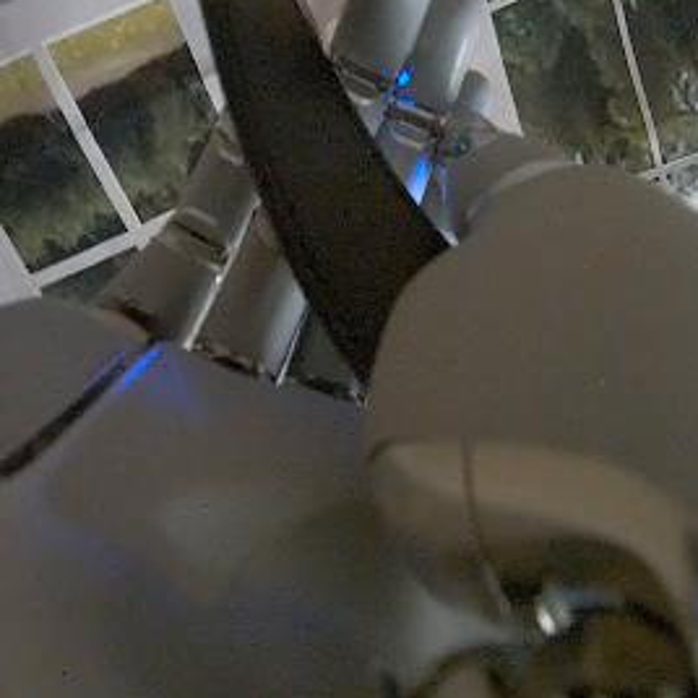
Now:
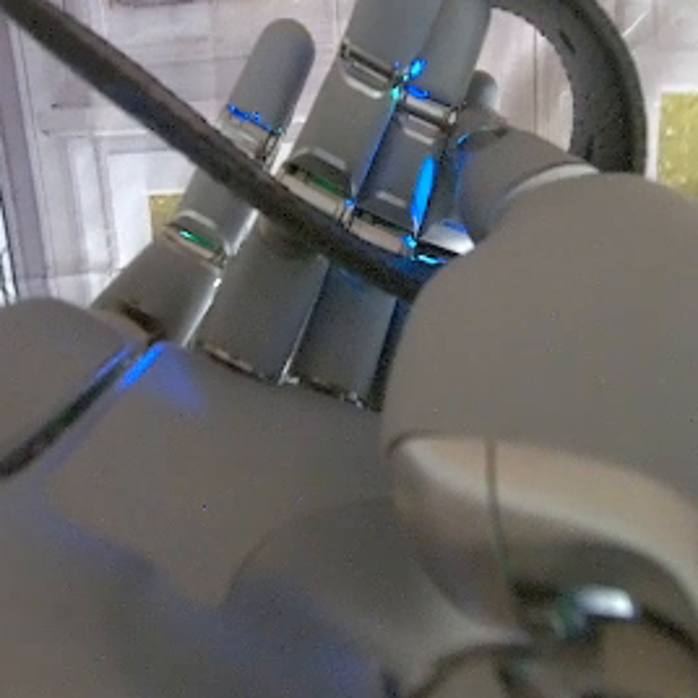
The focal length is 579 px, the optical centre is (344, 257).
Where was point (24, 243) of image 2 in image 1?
out of view
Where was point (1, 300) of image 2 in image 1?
out of view
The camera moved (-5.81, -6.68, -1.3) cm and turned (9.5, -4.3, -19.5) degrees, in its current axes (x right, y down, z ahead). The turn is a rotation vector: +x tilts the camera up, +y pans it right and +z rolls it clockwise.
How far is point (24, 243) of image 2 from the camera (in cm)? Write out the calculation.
Match in image 1: out of view, so can't triangulate
Estimated depth ≈ 42.3 cm
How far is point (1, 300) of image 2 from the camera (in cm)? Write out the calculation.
Match in image 1: out of view, so can't triangulate
Estimated depth ≈ 42.6 cm
